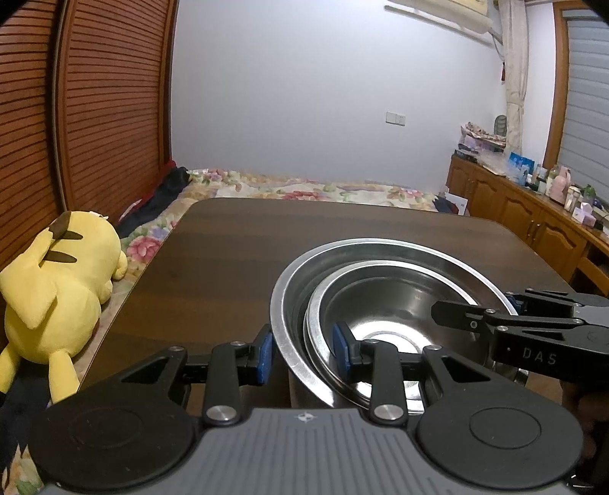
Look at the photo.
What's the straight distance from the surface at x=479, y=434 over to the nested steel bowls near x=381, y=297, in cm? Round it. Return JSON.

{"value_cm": 17}

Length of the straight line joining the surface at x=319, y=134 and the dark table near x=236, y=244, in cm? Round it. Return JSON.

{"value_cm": 186}

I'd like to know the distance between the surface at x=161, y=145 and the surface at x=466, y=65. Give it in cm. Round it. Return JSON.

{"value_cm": 231}

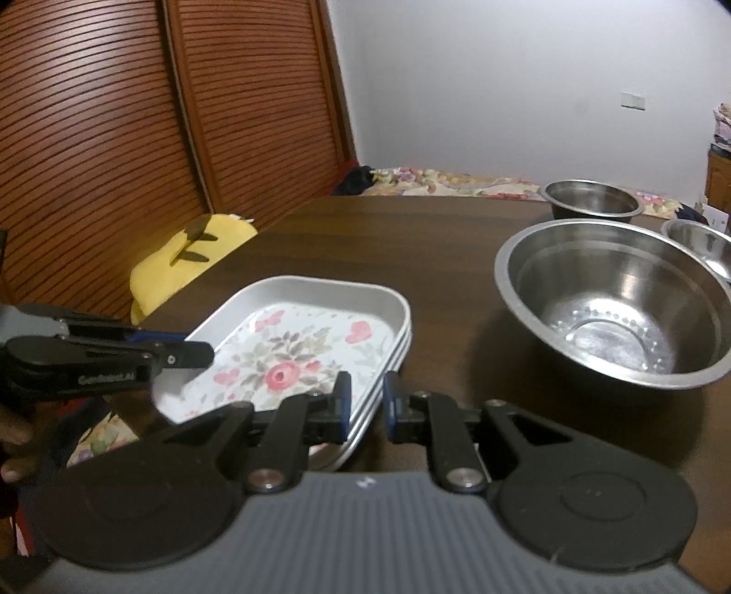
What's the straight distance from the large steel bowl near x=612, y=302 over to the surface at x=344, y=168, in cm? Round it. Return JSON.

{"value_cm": 129}

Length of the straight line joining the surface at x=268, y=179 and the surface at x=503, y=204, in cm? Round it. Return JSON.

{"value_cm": 83}

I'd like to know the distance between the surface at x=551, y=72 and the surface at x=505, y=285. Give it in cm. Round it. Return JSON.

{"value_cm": 197}

